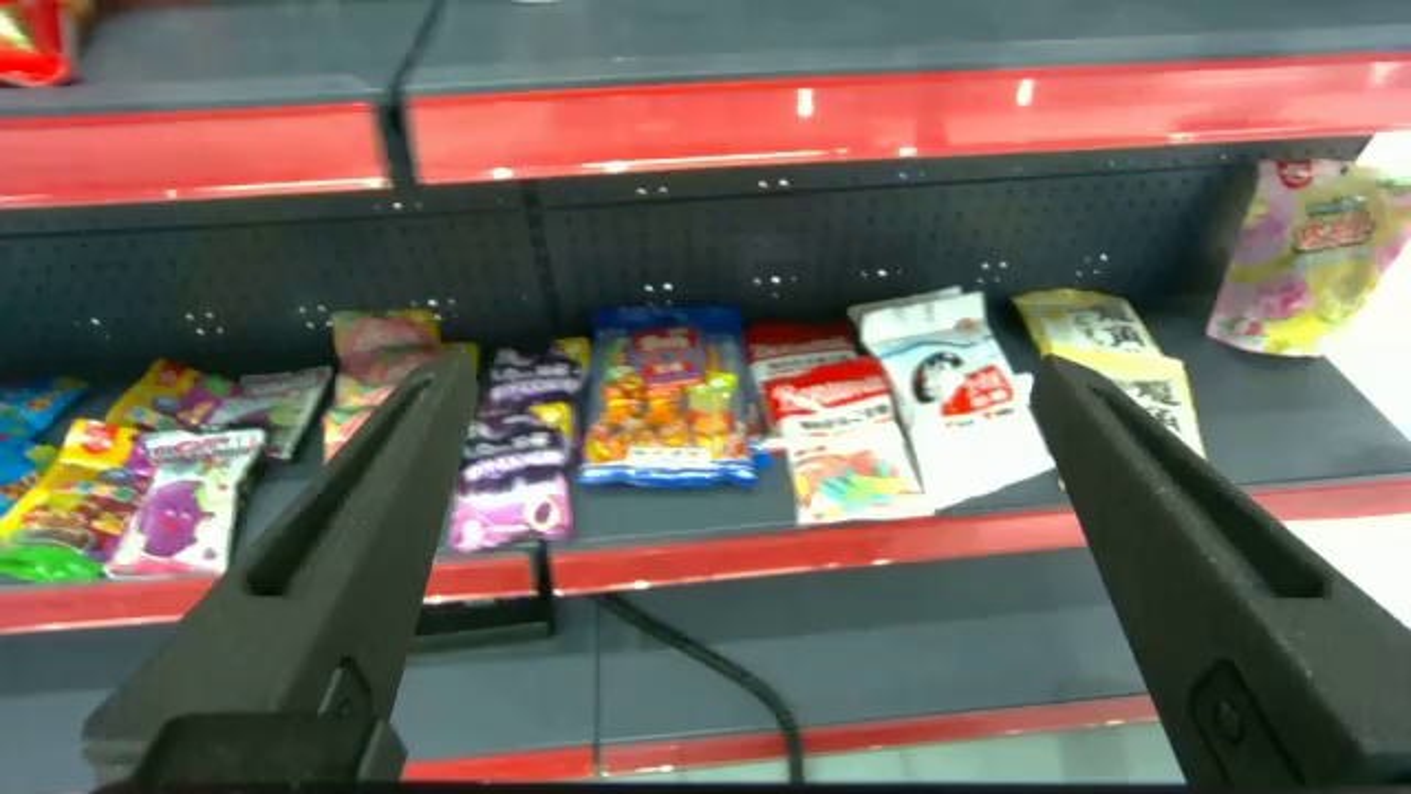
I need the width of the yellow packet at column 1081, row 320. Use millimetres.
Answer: 129 millimetres
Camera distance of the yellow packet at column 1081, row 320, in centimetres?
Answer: 82.6 centimetres
